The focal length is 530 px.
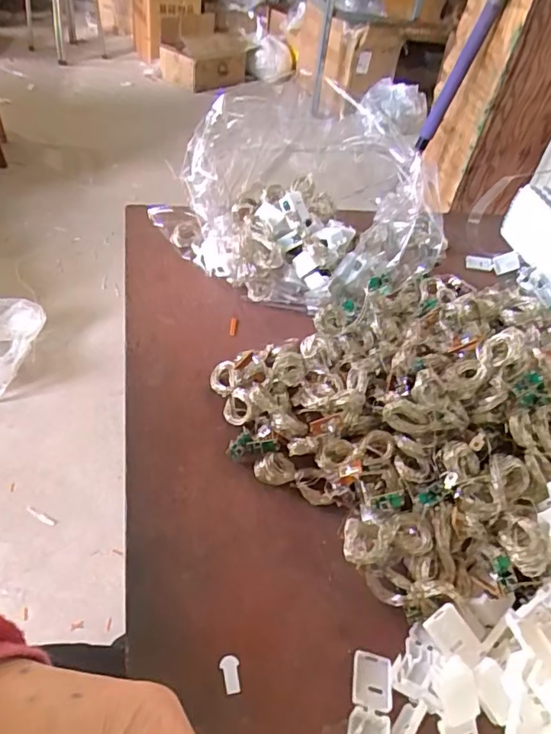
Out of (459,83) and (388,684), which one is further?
(459,83)

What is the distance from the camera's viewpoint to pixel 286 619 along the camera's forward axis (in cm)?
30.3

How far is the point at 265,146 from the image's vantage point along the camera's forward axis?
0.494 m

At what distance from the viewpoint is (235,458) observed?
1.202 ft

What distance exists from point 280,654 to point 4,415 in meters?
1.132

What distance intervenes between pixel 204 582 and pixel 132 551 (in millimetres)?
46

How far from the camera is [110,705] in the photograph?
0.189 metres

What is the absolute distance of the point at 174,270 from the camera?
0.509 meters

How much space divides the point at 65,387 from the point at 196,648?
113.2 centimetres

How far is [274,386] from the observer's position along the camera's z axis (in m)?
0.411

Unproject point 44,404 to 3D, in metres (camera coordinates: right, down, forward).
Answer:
(-0.545, 0.087, 1.262)

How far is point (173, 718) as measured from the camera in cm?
19.4

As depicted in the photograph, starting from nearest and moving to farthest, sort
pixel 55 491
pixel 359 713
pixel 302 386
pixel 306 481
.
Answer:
pixel 359 713 → pixel 306 481 → pixel 302 386 → pixel 55 491

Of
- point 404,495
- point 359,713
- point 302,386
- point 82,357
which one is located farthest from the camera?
point 82,357

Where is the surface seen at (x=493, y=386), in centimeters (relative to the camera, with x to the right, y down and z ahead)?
(14.6, 1.3, 35.9)

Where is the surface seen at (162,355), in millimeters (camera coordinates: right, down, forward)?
(-91, -9, 430)

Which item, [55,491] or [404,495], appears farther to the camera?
[55,491]

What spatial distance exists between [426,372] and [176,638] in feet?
0.694

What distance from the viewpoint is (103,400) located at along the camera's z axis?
4.163 ft

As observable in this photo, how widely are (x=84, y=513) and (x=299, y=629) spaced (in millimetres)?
896

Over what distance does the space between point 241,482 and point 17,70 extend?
272.7 centimetres

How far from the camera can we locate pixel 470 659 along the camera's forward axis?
10.60 inches
